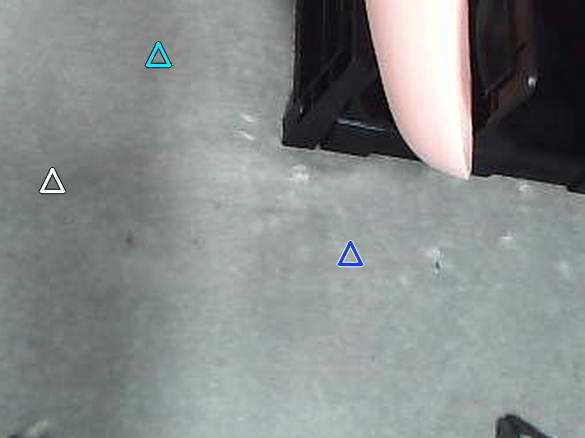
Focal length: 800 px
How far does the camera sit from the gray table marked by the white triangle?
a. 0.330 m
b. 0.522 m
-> a.
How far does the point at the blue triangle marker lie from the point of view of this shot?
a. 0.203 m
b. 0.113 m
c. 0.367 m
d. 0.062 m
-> c.
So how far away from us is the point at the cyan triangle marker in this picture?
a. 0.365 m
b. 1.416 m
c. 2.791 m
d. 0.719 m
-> a.
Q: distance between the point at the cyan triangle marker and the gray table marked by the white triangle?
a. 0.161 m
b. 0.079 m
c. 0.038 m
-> b.
